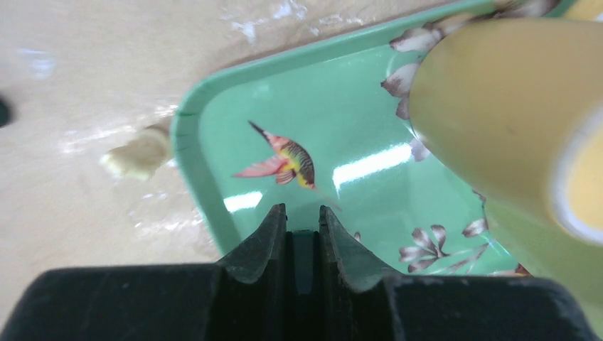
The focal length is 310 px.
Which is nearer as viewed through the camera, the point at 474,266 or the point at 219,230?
the point at 219,230

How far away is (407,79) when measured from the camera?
17.6 cm

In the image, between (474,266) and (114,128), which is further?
(474,266)

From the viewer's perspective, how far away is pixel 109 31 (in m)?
0.167

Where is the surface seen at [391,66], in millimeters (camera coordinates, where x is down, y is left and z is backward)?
(-61, -47, -172)

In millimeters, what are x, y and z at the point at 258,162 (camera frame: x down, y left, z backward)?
(-8, 31, -197)

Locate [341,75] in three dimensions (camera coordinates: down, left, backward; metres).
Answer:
(-0.056, -0.019, -0.174)

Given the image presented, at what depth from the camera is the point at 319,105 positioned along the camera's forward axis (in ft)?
0.596

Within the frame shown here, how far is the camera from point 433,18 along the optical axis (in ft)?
0.503

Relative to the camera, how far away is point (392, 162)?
0.648ft

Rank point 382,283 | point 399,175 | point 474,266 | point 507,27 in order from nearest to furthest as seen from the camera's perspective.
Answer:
point 382,283 < point 507,27 < point 399,175 < point 474,266

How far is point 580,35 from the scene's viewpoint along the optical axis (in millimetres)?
99

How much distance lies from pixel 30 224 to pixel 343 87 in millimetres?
241

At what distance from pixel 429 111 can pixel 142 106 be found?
0.164 m

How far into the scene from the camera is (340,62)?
17.1cm

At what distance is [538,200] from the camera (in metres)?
0.096

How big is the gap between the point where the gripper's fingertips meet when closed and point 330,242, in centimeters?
5.3

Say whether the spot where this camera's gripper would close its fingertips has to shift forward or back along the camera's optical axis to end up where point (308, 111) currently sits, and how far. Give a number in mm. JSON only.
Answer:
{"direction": "forward", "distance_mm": 35}

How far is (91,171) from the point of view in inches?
8.01

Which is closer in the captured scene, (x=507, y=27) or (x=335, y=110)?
(x=507, y=27)

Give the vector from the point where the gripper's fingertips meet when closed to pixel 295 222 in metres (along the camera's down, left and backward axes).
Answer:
(0.007, 0.006, -0.069)

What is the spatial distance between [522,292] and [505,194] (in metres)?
0.092

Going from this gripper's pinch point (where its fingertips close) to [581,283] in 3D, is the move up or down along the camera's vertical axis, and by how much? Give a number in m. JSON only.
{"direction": "down", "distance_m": 0.024}

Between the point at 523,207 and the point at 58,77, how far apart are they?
24.0cm

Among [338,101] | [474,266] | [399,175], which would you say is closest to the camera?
[338,101]

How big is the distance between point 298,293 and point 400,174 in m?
0.124

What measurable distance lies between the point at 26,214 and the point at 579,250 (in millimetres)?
336
